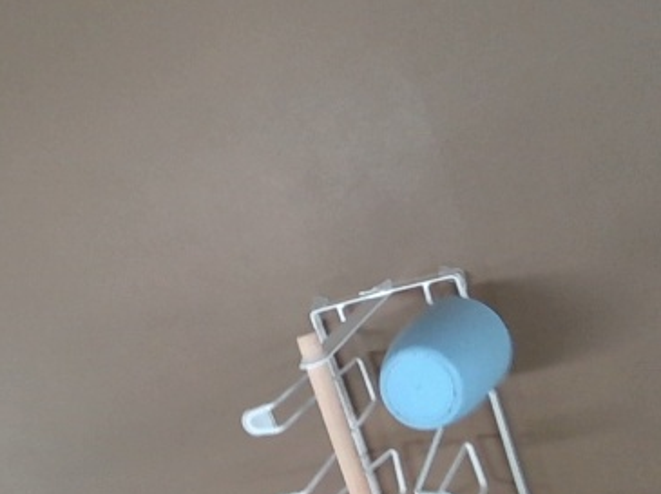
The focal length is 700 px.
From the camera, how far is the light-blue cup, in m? 0.415 m.
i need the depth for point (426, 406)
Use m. 0.423 m.
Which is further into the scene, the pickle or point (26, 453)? Not visible.
